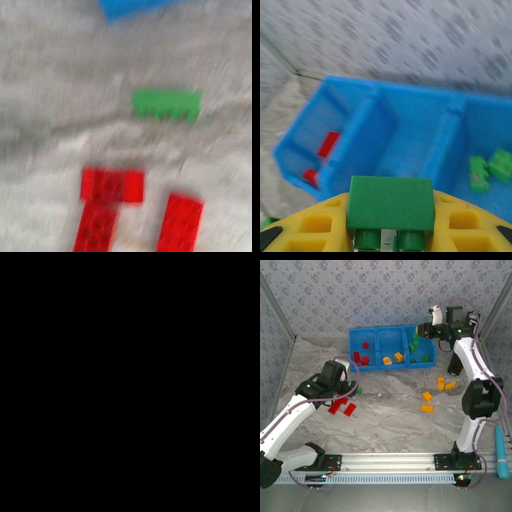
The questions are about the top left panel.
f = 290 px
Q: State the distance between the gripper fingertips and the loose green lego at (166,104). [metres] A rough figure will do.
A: Close to 0.18 metres.
